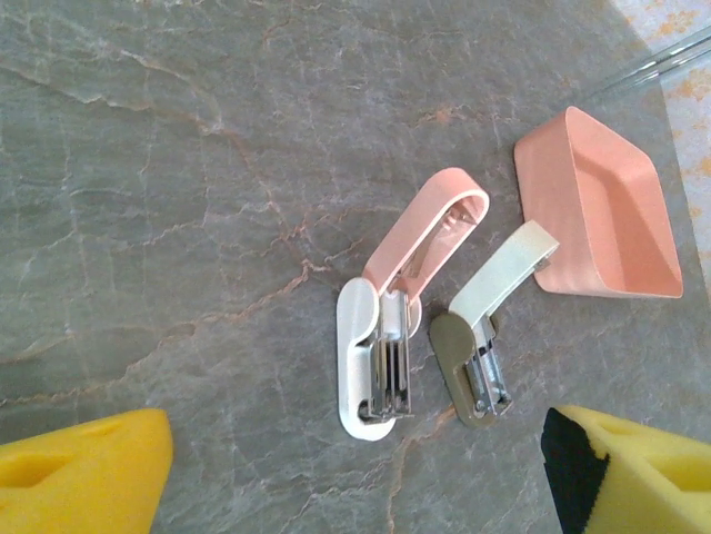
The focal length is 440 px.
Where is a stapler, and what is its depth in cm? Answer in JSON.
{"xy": [356, 334], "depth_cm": 17.8}
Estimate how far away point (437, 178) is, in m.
0.160
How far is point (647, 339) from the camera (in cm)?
41.8
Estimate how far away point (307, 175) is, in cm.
19.7
